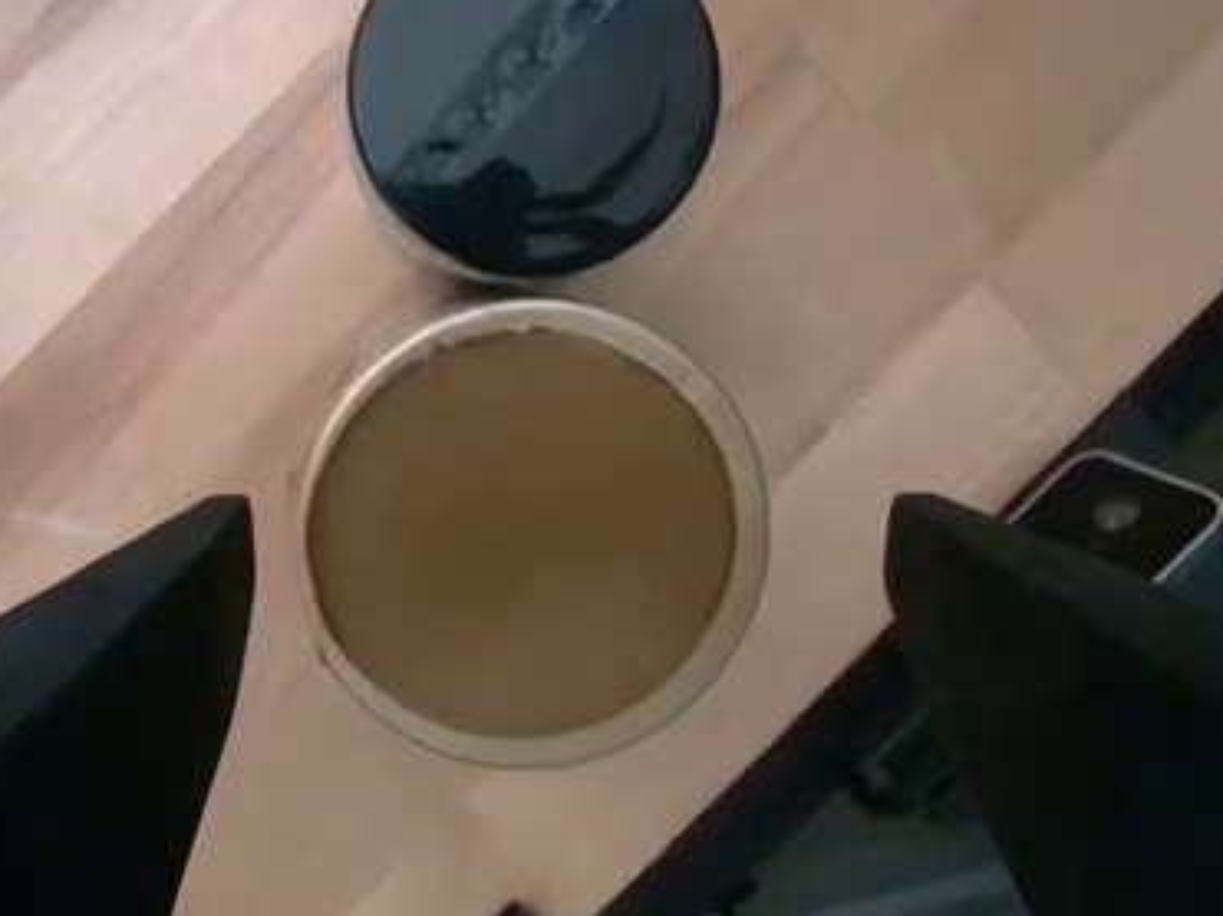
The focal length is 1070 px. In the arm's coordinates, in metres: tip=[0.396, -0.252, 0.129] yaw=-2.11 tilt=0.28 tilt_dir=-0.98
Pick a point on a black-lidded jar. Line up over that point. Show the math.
Black-lidded jar: at (532, 84)
Where the gripper would land: (522, 497)
Gap right in the image ≈ 0.001 m
Gap up in the image ≈ 0.049 m
Image right, in the arm's axes = (cos(yaw), sin(yaw)) = (cos(-2.11), sin(-2.11)) = (-0.513, -0.858)
Image up, in the arm's axes = (-sin(yaw), cos(yaw)) = (0.858, -0.513)
Move = gap right · image right + gap up · image up = 0.001 · (-0.513, -0.858) + 0.049 · (0.858, -0.513) = (0.042, -0.026) m
New position = tip + move = (0.396, -0.252) + (0.042, -0.026) = (0.438, -0.278) m
Length of the move = √(0.042² + (-0.026)²) = 0.049 m
Lined up before the move (within 0.02 m)? 0.049 ≥ 0.02, so no
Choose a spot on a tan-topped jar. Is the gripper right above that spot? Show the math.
Tan-topped jar: at (535, 528)
Where the gripper would land: (522, 497)
Gap right in the image ≈ 0.002 m
Gap up in the image ≈ -0.003 m
Image right, in the arm's axes = (cos(yaw), sin(yaw)) = (cos(-2.11), sin(-2.11)) = (-0.513, -0.858)
Image up, in the arm's axes = (-sin(yaw), cos(yaw)) = (0.858, -0.513)
Move = gap right · image right + gap up · image up = 0.002 · (-0.513, -0.858) + (-0.003) · (0.858, -0.513) = (-0.004, 0.000) m
New position = tip + move = (0.396, -0.252) + (-0.004, 0.000) = (0.392, -0.252) m
Length of the move = √((-0.004)² + 0.000²) = 0.004 m
Lined up (within 0.02 m)? 0.004 < 0.02, so yes
